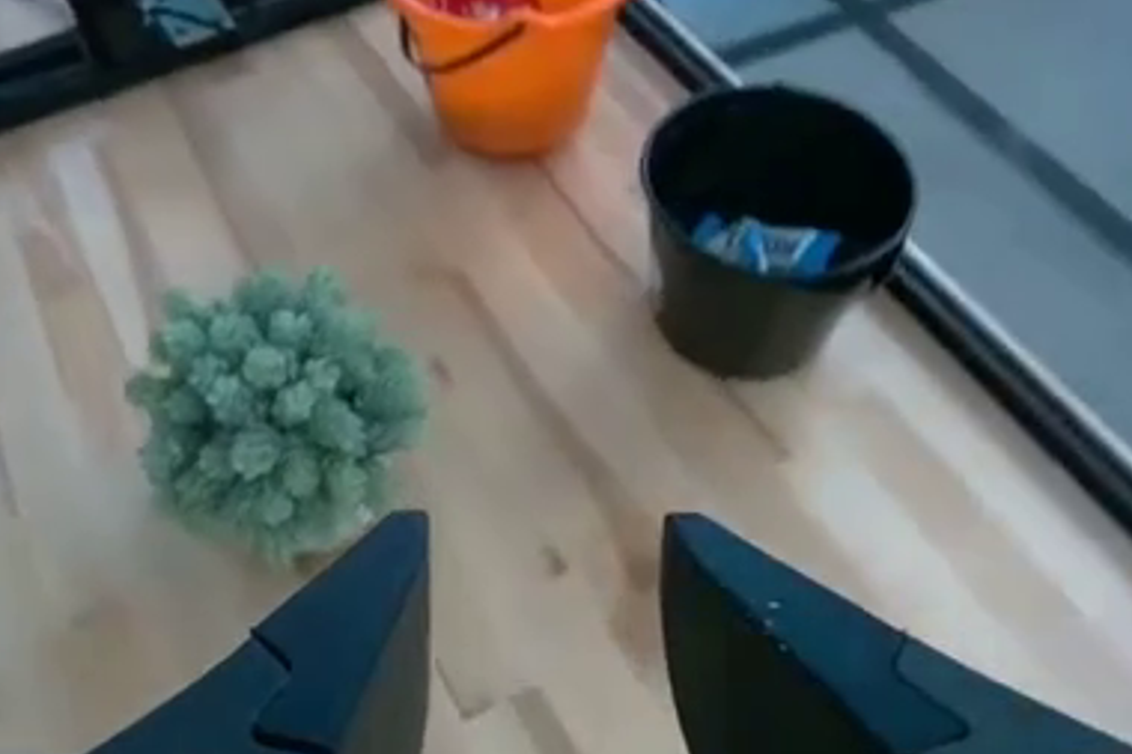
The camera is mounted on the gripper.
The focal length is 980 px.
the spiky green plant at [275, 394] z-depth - 43 cm
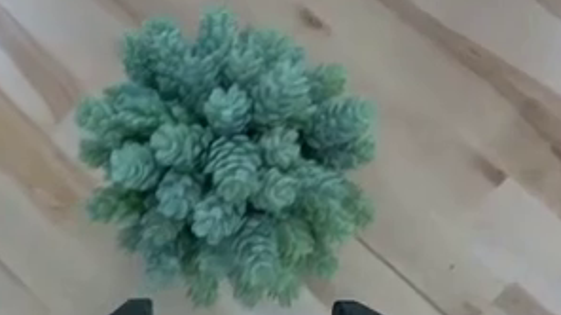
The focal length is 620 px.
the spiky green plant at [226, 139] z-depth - 27 cm
